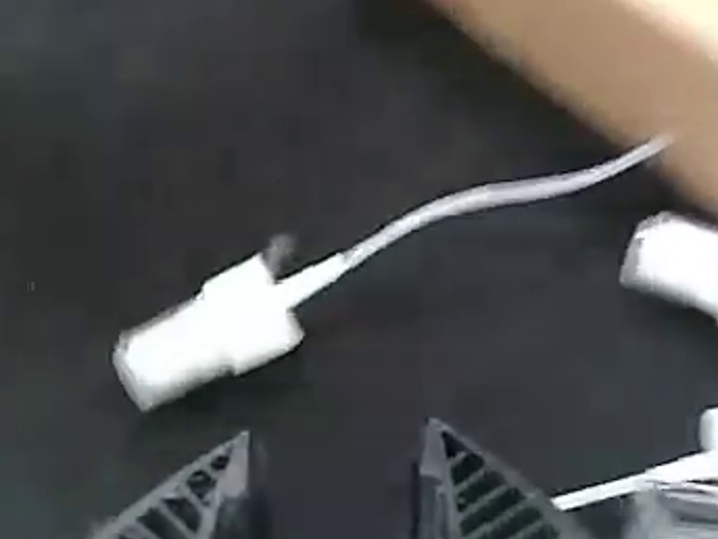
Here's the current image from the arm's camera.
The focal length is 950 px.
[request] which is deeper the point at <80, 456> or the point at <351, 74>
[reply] The point at <351, 74>.
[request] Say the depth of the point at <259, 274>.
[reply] 237 millimeters.
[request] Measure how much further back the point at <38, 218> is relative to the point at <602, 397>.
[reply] 36 millimeters.
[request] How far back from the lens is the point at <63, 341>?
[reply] 248 millimeters.
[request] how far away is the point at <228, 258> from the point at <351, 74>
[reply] 65 millimeters.
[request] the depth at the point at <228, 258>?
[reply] 254 millimeters.
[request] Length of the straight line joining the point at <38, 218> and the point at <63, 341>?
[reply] 39 millimeters.
